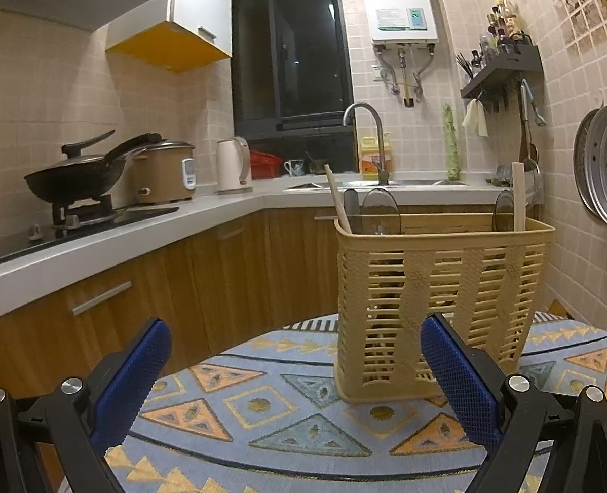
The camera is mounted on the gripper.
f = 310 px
What depth would a depth sensor at the camera report for the wok seen at (77, 184)?
61.0 cm
What depth would a depth sensor at the camera report for the tan basket seen at (442, 298)?
21.2 cm
What depth would a depth sensor at the camera report for the patterned cloth seen at (297, 409)?
23.7 cm
What depth would a depth sensor at the camera report for the surface at (249, 1)?
150.0 cm
What depth would a depth sensor at the camera report for the surface at (153, 43)?
98.7 cm
